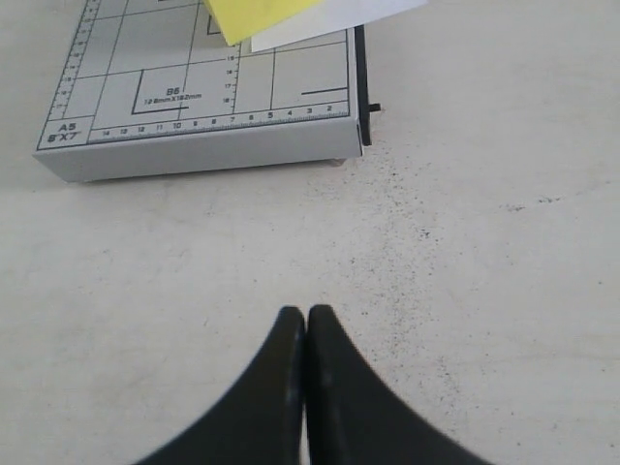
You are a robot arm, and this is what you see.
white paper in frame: YES
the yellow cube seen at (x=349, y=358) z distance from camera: Not in frame
